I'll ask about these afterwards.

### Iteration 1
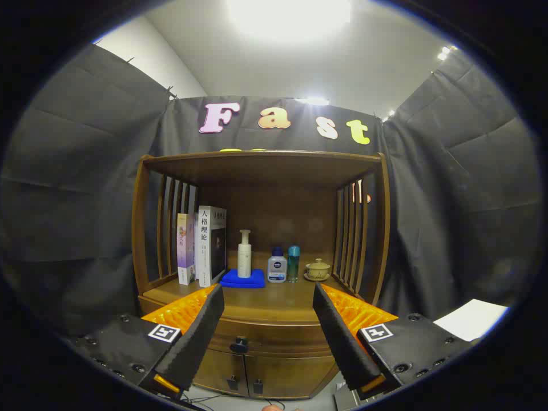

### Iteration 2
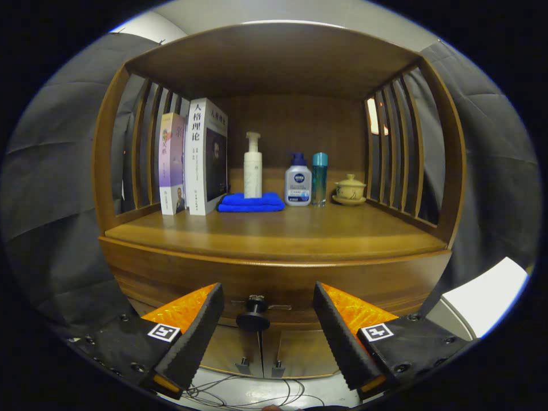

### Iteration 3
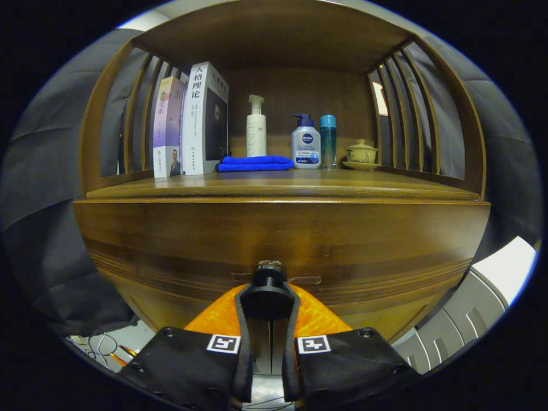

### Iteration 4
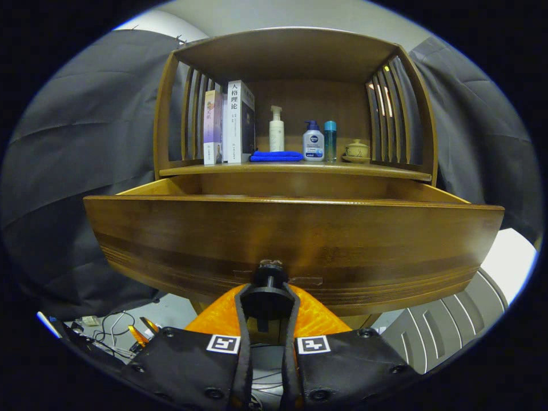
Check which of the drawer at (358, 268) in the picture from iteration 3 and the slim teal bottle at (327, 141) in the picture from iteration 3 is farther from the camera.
The slim teal bottle
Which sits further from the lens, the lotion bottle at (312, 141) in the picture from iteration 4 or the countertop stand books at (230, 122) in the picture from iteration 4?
The lotion bottle
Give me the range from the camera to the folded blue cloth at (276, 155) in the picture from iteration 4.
47.2 centimeters
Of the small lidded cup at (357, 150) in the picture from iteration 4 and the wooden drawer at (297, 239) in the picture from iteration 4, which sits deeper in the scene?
The small lidded cup
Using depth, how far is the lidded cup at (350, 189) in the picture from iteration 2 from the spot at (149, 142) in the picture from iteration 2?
48.0 centimeters
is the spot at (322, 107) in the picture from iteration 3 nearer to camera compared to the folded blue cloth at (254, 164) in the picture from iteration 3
No
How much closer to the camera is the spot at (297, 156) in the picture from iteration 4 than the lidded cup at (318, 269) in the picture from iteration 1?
7.7 centimeters
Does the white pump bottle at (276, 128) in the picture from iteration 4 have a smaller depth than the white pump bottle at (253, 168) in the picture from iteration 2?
No
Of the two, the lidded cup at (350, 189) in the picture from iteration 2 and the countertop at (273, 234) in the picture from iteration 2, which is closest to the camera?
The countertop
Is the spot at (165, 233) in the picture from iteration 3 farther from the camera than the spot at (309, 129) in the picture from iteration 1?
No
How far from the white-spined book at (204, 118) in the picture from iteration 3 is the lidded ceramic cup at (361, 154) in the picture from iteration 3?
33.2 centimeters
